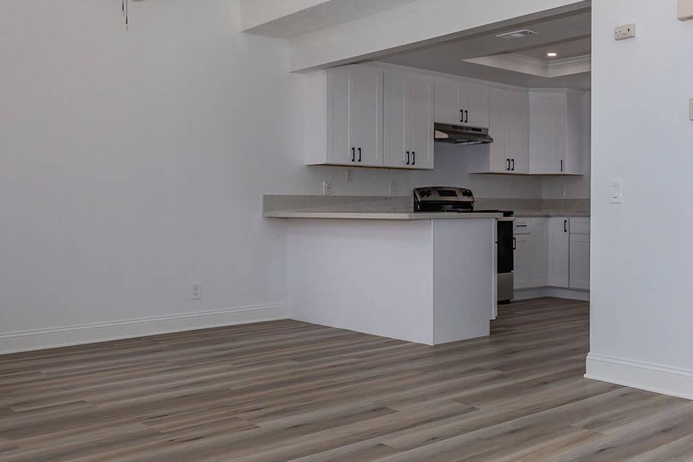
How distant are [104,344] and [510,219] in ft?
12.9

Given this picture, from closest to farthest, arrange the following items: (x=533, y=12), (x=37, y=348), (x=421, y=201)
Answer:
(x=533, y=12), (x=37, y=348), (x=421, y=201)

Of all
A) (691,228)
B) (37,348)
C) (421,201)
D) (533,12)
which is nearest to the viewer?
(691,228)

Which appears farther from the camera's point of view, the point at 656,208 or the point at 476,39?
the point at 476,39

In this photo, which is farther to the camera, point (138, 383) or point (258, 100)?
point (258, 100)

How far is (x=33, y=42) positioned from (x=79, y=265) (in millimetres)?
1598

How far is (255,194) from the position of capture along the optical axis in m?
7.04

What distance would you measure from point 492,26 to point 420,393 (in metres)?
2.30

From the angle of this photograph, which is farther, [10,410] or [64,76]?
[64,76]

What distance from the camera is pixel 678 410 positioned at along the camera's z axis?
3497 millimetres

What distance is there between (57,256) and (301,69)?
2.45 m

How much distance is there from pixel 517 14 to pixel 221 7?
300 cm

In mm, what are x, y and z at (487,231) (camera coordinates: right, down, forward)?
(1069, 2, 5820)

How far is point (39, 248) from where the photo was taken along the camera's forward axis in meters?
6.09

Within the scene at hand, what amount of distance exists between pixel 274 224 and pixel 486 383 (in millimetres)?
3294

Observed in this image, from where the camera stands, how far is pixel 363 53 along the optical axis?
6.11m

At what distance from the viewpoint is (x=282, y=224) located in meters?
7.14

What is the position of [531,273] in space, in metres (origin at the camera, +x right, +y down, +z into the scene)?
(2.03, 0.46, 8.37)

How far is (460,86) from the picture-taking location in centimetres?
813

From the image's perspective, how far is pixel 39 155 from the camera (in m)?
6.07

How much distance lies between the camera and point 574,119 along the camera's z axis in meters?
8.59

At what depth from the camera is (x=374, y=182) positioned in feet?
25.8

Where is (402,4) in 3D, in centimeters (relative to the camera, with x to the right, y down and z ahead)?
(42, -160, 556)
